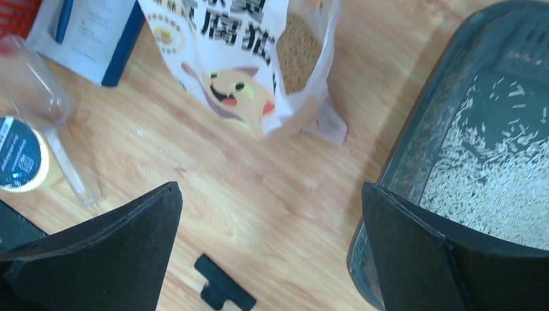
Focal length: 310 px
[request] Give me the range from the camera to the spot at (343, 190). (in metres) Answer in JSON.
[reply] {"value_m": 0.399}
[request] how far away is the spot at (283, 117) from the camera in this shot
(in metres) Answer in JSON.
[reply] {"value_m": 0.227}
[request] Distance of the spot at (439, 29) from the lens (metres)? Answer in JSON.
[reply] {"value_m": 0.362}
[request] What's the camera depth reading for the spot at (97, 4) (metres)? Answer in JSON.
[reply] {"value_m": 0.365}
[request] The spot at (293, 179) is how far from the camera (metres)? Answer in JSON.
[reply] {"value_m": 0.404}
[request] I'm checking: the spot at (58, 226) further than 0.2 metres from the camera? Answer in JSON.
[reply] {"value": true}
[request] How far apart are the spot at (439, 29) and the spot at (283, 117) in real space, point to point (metres)? Answer in JSON.
[reply] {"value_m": 0.262}
